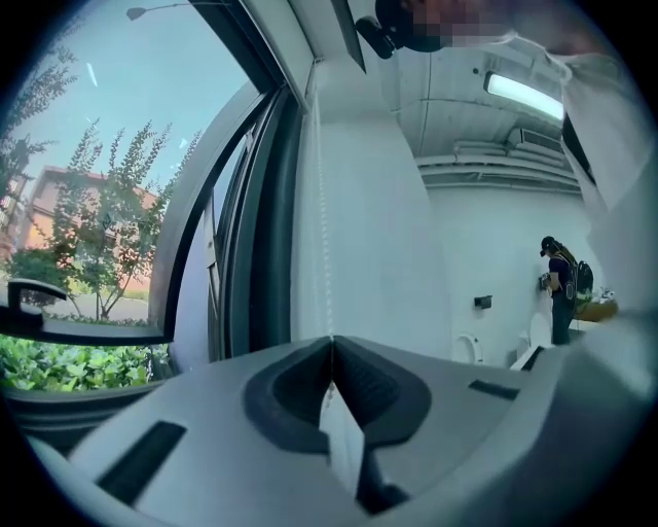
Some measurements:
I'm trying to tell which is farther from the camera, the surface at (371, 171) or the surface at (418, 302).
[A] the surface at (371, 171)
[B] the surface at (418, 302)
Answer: A
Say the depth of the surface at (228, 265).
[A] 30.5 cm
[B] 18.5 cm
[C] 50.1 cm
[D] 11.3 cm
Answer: B
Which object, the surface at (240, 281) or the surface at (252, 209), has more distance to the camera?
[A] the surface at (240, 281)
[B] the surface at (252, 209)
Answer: B
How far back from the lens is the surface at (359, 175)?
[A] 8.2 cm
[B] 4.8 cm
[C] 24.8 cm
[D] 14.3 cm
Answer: C
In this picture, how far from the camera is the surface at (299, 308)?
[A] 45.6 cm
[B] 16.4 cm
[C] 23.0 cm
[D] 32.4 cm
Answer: C
